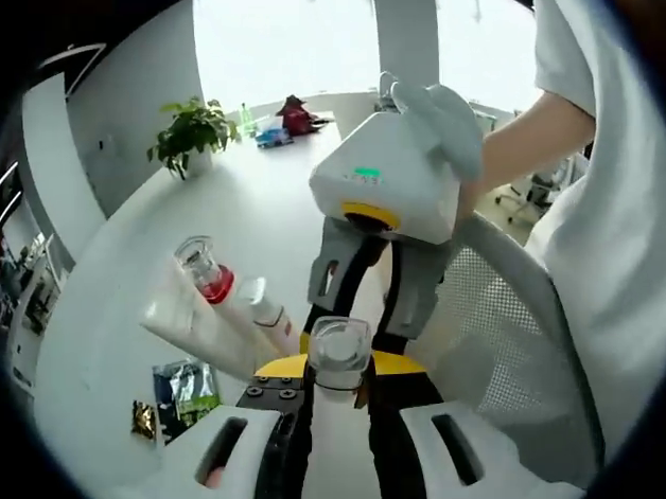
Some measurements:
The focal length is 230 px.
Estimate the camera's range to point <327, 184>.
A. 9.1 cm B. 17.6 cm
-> A
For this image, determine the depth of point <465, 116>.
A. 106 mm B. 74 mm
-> B
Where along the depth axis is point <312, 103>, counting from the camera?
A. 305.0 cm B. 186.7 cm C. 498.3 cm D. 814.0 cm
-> B
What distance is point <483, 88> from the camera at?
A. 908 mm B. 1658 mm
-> B
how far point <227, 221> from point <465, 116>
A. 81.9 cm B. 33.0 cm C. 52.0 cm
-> C
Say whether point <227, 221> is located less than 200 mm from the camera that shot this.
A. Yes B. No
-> B
